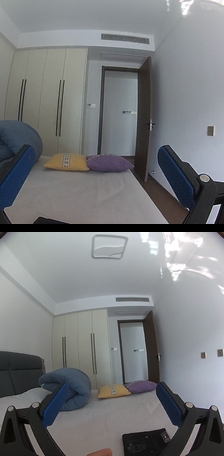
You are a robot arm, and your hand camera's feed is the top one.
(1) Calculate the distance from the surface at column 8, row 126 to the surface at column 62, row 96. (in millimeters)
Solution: Around 1956 mm.
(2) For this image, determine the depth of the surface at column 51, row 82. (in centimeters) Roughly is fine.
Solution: Close to 306 cm.
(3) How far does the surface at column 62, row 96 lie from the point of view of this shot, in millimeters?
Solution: Somewhere near 3082 mm.
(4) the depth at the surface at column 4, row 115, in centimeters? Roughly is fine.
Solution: Approximately 276 cm.
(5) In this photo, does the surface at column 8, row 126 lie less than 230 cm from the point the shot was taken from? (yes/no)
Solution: yes
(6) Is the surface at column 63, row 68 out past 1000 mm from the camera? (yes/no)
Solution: yes
